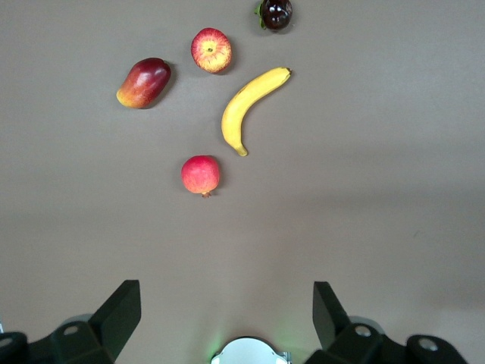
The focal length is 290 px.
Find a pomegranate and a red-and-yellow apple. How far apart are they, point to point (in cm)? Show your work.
Pomegranate: at (199, 172), depth ≈ 57.4 cm
Red-and-yellow apple: at (211, 51), depth ≈ 52.6 cm
Offset in the image plane ≈ 21.8 cm
Depth offset = 57.4 - 52.6 = 4.8 cm
Straight-line distance = sqrt(offset in the image plane^2 + depth offset^2) = sqrt(21.8^2 + 4.8^2) = 22.3 cm
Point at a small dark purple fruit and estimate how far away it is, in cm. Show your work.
Position in the image: (273, 11)
Edge pixels: (259, 15), (291, 15)
Apparent size = 291 - 259 = 32 px
Actual size ≈ 5.7 cm
Depth = focal length * actual size / apparent size = 290 * 5.7 / 32 = 51.7 cm
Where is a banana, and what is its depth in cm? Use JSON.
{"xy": [267, 83], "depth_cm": 55.4}
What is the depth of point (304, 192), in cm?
63.5
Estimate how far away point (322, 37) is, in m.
0.56
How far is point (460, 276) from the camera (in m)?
0.65
